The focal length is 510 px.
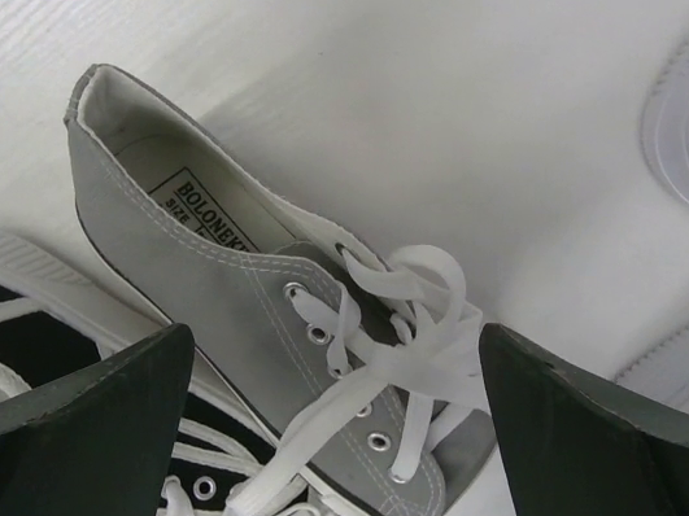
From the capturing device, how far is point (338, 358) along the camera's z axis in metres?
0.171

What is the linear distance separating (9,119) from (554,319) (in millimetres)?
272

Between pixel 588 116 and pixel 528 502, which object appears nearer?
pixel 528 502

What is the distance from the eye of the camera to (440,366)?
163 millimetres

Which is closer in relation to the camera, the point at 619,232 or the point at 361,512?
the point at 361,512

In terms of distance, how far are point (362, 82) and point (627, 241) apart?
0.146 meters

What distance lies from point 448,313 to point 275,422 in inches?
3.29

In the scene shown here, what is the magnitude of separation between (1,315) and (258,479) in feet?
0.375

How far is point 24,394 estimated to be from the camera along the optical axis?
0.303 ft

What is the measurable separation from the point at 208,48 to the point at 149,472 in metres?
0.180

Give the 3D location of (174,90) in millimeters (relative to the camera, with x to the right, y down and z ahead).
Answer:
(-76, -75, 229)

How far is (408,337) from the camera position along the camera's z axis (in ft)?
0.545

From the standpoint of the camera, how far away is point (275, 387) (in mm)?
187

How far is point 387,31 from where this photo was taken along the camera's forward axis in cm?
22.4

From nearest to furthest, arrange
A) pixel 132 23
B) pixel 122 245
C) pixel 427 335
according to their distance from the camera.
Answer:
1. pixel 427 335
2. pixel 122 245
3. pixel 132 23

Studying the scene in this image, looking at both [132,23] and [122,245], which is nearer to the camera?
[122,245]

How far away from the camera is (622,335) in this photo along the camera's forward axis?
0.814ft

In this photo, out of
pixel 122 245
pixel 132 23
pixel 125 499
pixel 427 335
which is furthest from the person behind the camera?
pixel 132 23

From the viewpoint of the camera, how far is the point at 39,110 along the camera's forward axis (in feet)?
0.755

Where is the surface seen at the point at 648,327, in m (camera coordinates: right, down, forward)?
(0.150, 0.034, 0.247)

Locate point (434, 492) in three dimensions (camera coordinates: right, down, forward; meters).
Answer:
(0.034, 0.088, 0.188)

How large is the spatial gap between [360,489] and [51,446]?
0.144 metres

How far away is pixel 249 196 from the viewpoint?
0.185m
